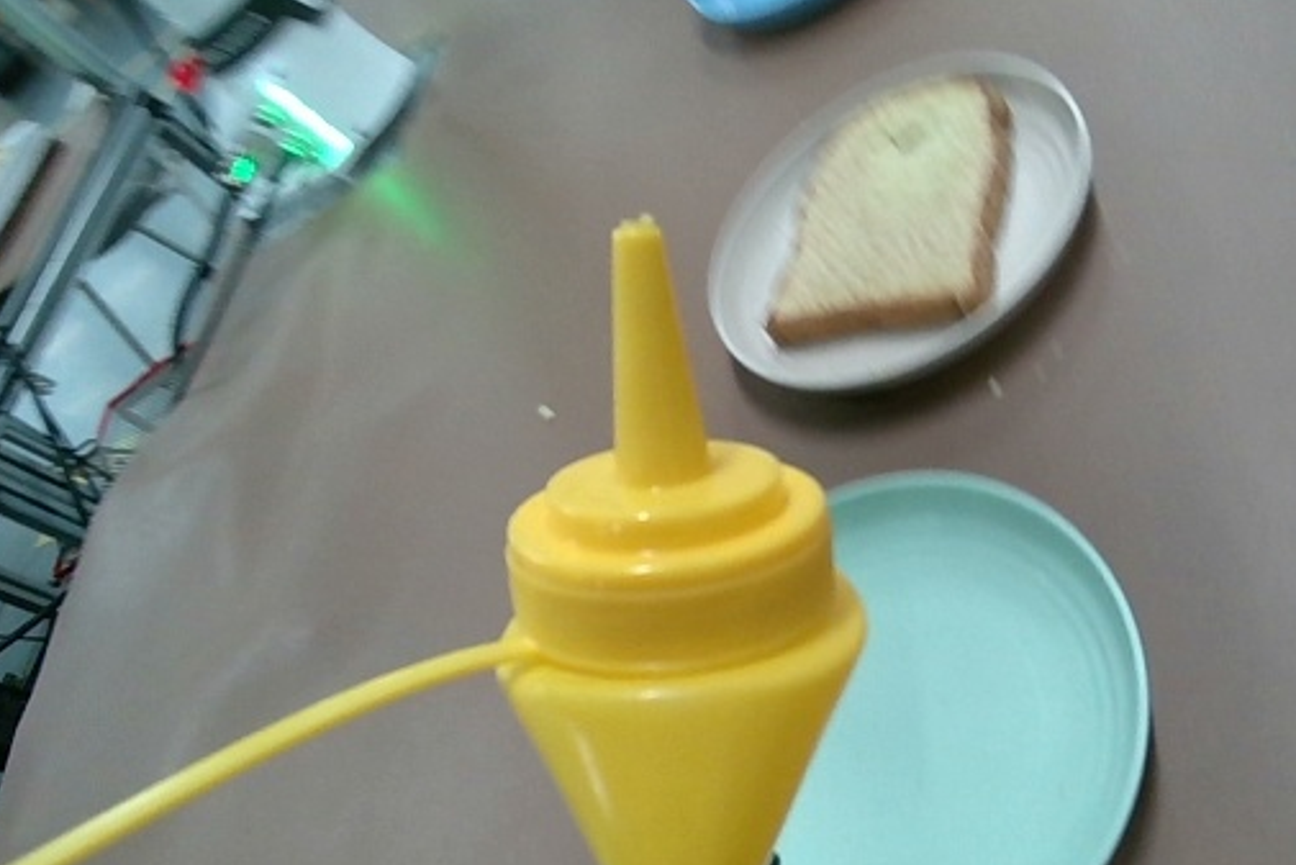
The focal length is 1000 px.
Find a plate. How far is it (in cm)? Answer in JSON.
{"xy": [1050, 129], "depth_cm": 46.6}
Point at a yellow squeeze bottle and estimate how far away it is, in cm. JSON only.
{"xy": [691, 622], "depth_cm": 9.8}
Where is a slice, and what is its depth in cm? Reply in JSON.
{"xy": [902, 206], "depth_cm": 48.1}
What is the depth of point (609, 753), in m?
0.100
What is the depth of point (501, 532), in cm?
55.8
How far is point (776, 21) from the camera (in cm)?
65.9
